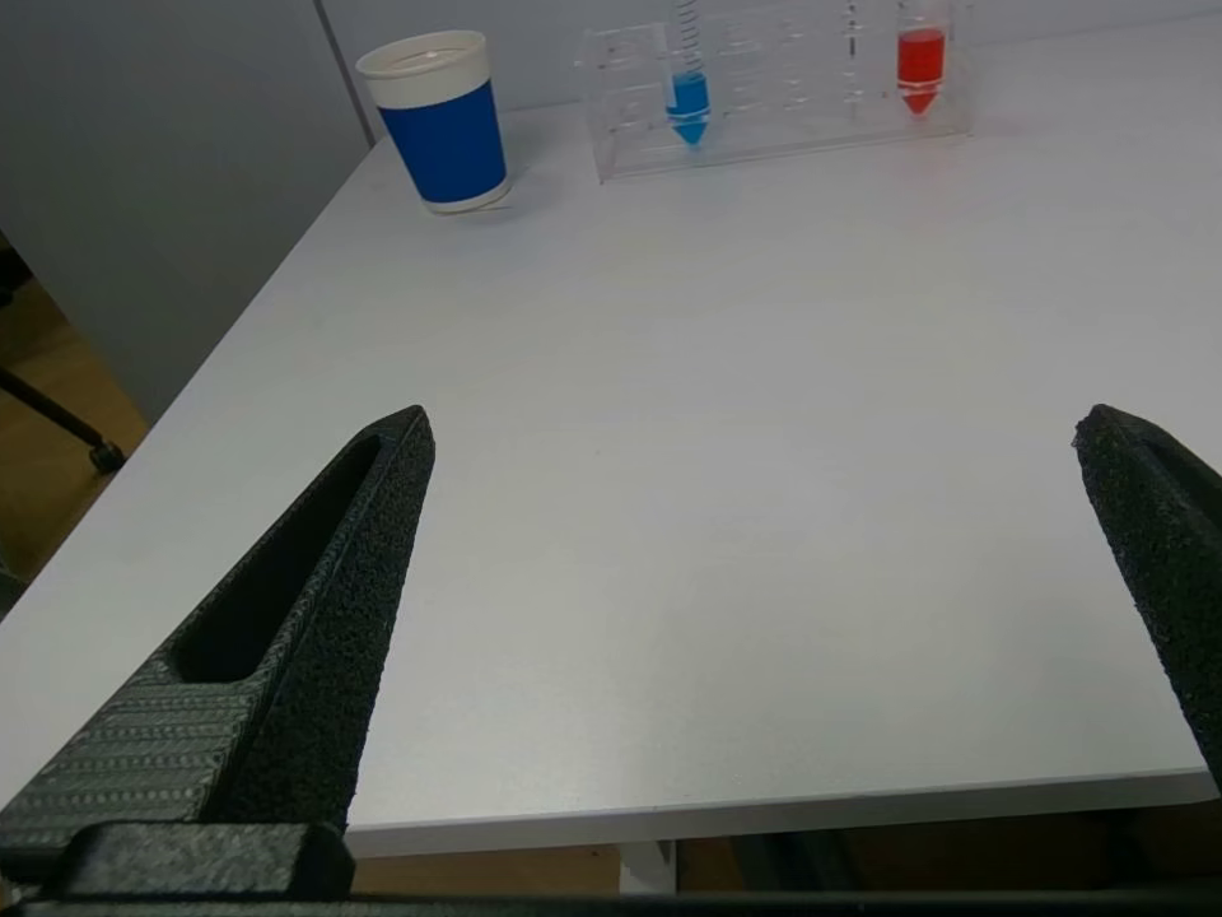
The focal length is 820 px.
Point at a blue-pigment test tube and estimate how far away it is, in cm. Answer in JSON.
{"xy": [686, 99], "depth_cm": 53.4}
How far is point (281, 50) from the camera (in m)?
0.710
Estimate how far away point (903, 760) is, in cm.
21.5
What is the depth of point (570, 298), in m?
0.420
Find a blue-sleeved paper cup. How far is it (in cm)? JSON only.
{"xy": [427, 74], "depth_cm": 47.2}
